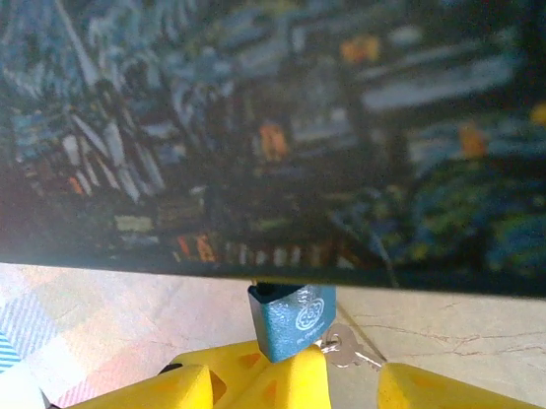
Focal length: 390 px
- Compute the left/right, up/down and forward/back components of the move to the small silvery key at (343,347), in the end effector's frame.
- It's 0.020 m right, 0.033 m down and 0.049 m forward in the gripper's frame.
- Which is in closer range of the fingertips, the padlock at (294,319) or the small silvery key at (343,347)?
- That's the padlock.
